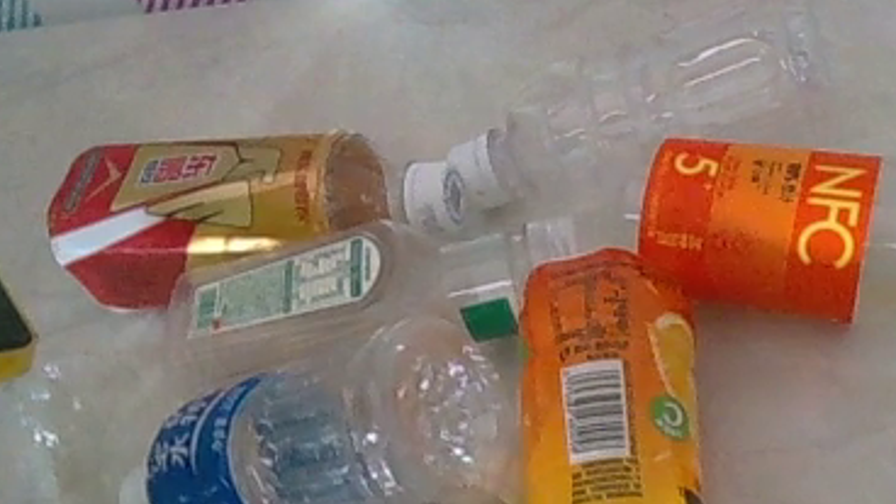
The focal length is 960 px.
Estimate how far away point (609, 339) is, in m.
0.301
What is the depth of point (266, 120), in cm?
52.4
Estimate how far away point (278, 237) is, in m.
0.391
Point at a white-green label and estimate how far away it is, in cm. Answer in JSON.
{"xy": [322, 278], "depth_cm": 35.5}
